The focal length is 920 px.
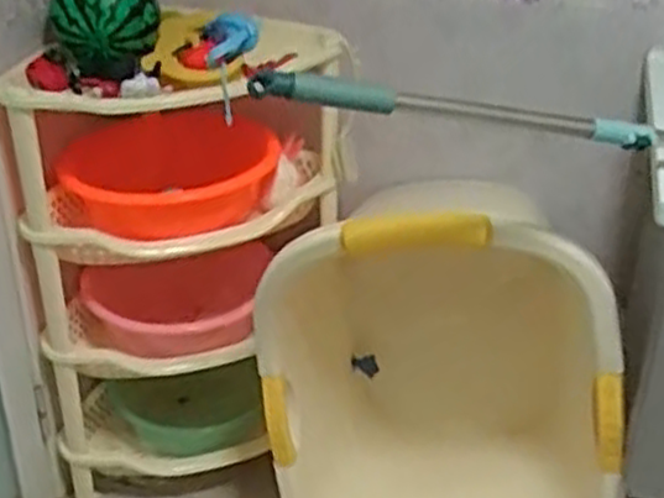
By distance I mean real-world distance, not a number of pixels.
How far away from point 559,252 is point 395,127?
0.308 m

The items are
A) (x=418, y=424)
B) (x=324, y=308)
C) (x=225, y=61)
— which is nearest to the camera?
(x=225, y=61)

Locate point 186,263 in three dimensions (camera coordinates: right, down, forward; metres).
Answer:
(-0.220, 0.022, 1.373)

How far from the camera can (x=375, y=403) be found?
157.9 centimetres

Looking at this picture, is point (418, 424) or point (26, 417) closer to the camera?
point (26, 417)

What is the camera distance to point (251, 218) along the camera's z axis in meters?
1.350

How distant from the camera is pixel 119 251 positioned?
1271 millimetres

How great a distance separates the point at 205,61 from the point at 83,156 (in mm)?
295

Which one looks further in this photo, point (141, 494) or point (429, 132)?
point (141, 494)

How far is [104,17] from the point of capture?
3.843 feet

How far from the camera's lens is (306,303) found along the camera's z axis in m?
1.429

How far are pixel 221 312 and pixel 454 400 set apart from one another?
0.468 meters

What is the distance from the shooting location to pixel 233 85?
1.180 meters

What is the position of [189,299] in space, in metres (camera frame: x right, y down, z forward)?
(-0.222, 0.079, 1.429)

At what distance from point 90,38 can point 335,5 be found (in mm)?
383

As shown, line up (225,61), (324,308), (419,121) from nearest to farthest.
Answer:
(225,61), (419,121), (324,308)

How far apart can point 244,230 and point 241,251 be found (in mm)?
44

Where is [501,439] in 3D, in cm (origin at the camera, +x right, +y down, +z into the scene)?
(28.7, 32.4, 160.6)

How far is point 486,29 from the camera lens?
1.362 m

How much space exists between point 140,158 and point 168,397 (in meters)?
0.481

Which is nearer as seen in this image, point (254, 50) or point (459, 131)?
point (254, 50)

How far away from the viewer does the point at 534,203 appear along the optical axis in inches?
57.59

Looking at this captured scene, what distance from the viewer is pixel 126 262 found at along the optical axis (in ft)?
4.271
